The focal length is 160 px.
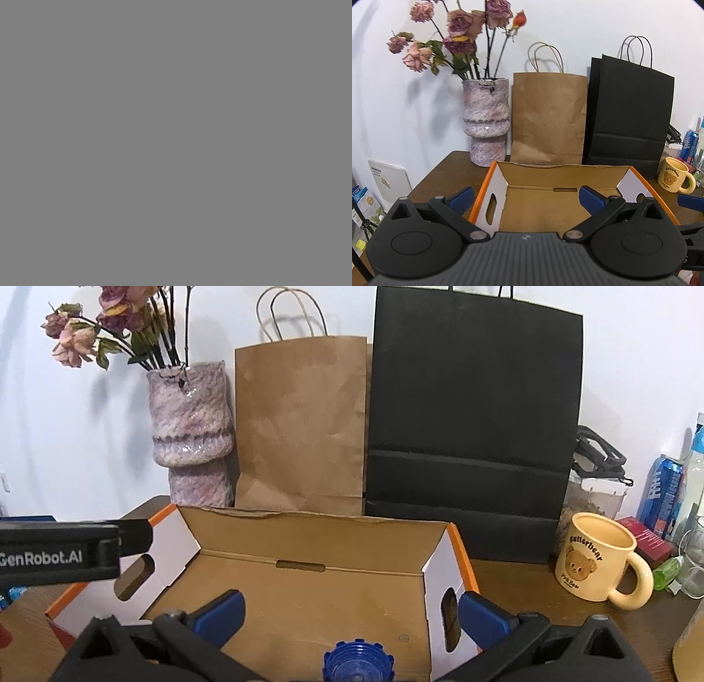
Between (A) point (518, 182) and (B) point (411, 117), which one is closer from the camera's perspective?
(A) point (518, 182)

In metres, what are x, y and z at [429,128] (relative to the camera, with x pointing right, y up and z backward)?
(-0.379, 0.071, -0.555)

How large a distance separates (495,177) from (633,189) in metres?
0.309

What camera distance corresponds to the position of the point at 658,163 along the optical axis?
39.0 cm

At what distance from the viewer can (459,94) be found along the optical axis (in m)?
0.496

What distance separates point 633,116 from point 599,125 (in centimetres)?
10.2

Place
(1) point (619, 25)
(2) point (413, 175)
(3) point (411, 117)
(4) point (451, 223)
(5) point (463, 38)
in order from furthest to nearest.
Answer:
(2) point (413, 175)
(3) point (411, 117)
(1) point (619, 25)
(5) point (463, 38)
(4) point (451, 223)

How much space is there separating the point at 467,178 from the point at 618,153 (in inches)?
16.02

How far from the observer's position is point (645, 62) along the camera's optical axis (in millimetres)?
384

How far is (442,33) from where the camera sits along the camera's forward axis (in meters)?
0.403

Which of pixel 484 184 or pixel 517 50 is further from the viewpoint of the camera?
pixel 517 50

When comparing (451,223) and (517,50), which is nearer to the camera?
(451,223)

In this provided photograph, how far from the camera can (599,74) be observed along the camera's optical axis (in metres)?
0.346

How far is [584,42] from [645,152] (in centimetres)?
36.9

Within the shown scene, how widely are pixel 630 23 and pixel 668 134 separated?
0.379 meters

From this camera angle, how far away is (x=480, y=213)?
219 mm

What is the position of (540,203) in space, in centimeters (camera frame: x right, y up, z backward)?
(2.9, -12.0, -32.9)

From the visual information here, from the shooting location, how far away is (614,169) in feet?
1.148

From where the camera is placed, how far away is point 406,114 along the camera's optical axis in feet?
1.775

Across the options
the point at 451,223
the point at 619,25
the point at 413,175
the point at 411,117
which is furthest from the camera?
the point at 413,175

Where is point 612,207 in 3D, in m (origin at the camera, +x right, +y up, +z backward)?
(0.048, -0.034, -0.079)

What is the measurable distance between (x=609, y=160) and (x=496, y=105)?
0.327 meters

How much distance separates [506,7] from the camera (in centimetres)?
22.6
